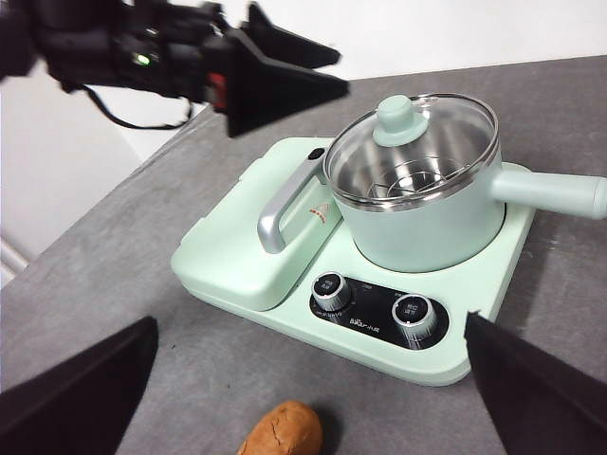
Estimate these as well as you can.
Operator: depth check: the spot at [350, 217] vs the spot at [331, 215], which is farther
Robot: the spot at [331, 215]
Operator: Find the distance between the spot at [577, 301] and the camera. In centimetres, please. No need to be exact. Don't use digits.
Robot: thirty-eight centimetres
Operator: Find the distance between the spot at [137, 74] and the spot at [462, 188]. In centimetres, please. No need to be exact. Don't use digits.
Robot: twenty-five centimetres
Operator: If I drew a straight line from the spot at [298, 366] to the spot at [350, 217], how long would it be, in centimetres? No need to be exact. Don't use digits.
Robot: sixteen centimetres
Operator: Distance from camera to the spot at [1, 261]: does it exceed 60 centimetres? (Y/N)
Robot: Y
